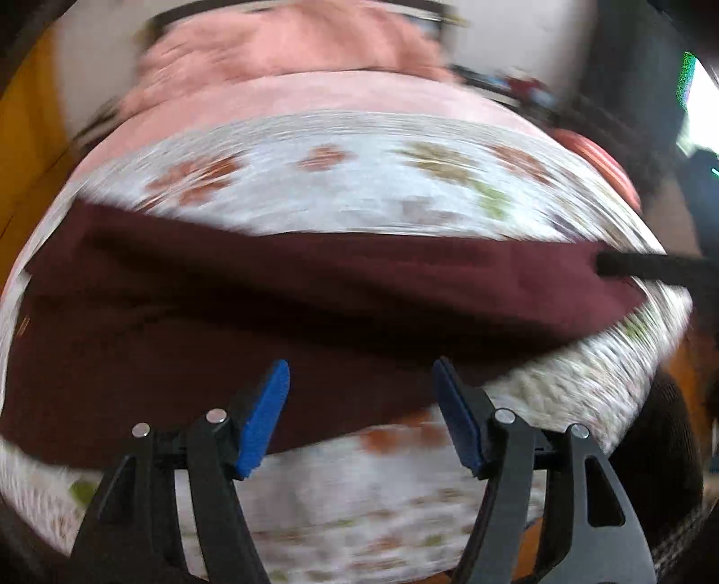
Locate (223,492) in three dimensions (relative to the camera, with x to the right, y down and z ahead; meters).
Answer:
(-0.031, 0.044, 0.045)

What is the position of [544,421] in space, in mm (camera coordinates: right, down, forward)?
(140, 97, 161)

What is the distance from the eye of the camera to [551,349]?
205 mm

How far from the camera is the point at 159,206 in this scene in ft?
0.87

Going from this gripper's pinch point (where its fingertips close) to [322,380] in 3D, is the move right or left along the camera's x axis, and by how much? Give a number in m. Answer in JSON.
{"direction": "left", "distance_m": 0.025}

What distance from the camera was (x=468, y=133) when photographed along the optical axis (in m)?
0.50

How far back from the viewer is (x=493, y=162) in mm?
417

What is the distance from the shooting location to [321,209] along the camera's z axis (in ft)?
0.91

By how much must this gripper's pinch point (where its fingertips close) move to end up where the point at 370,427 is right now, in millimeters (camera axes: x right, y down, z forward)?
(6, 48, 30)

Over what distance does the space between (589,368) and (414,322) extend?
0.19 metres

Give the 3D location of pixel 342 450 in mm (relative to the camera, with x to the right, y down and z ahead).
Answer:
(-12, 95, 150)

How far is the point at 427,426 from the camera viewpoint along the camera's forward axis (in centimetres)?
16.4

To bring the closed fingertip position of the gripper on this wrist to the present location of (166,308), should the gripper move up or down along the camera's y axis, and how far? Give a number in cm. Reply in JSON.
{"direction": "up", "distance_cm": 2.4}

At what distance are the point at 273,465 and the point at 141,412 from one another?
10.4 centimetres

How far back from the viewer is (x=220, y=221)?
0.831 ft

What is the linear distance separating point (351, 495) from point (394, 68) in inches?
59.24

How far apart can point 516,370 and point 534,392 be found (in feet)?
0.08

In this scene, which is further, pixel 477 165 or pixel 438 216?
pixel 477 165

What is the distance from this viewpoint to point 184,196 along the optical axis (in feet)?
0.91

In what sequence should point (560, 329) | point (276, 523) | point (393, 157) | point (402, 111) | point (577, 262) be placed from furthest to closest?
1. point (402, 111)
2. point (393, 157)
3. point (577, 262)
4. point (560, 329)
5. point (276, 523)

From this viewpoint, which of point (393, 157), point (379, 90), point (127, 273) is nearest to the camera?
point (127, 273)

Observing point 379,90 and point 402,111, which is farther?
point 379,90

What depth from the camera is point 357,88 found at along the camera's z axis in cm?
67.1

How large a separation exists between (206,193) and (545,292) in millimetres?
400

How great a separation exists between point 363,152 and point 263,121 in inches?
9.44

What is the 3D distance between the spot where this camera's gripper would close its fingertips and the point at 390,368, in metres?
0.06

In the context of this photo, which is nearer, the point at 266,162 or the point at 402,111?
the point at 266,162
